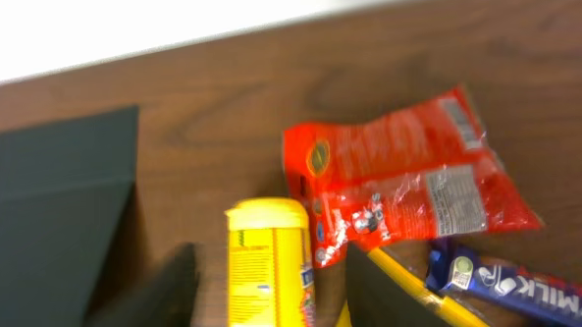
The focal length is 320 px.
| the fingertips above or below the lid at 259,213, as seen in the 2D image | below |
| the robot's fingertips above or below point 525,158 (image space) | below |
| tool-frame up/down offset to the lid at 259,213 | down: 5 cm |
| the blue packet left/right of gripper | right |
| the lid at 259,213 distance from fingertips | 11 cm |
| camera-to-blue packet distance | 19 cm |
